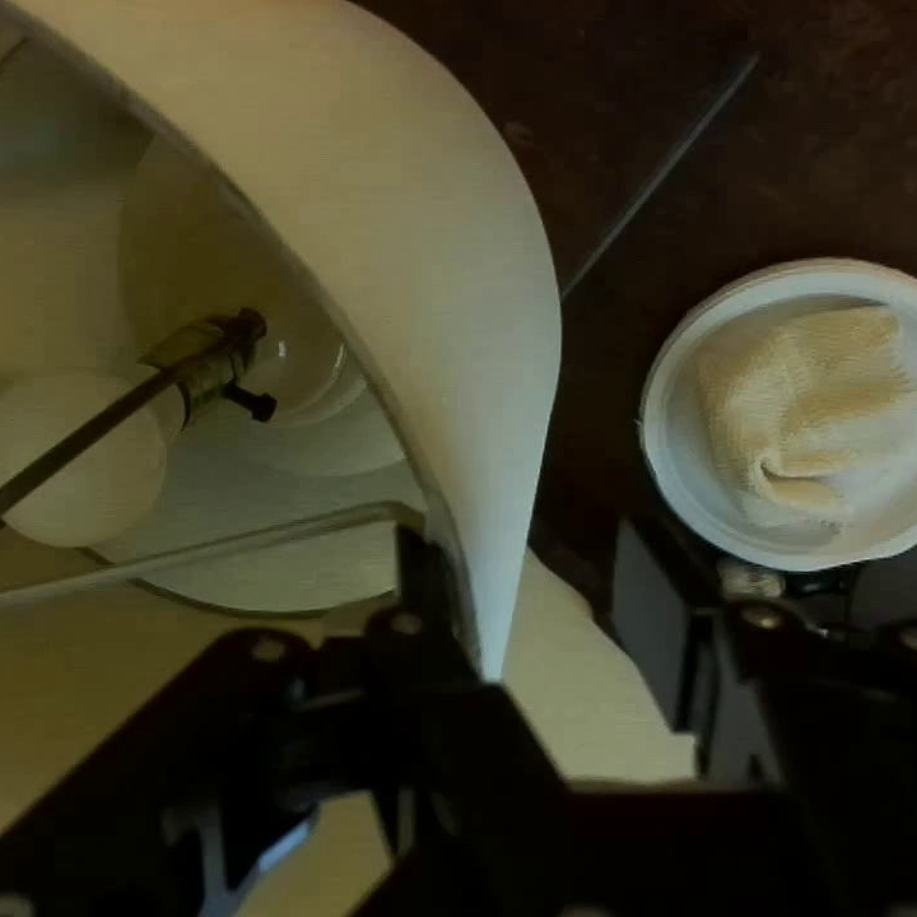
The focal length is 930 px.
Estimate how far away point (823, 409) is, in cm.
71.1
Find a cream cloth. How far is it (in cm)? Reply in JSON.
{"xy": [810, 392], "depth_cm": 71.0}
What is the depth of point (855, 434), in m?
0.714
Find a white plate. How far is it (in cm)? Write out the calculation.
Location: (906, 494)
Opposite edges: (791, 262), (848, 564)
Apparent size = √((848 − 791)² + (564 − 262)²) = 307 px
True size ≈ 25.7 cm
Depth = focal length × true size / apparent size = 930 × 25.7 / 307 = 77.9 cm
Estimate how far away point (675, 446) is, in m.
0.764
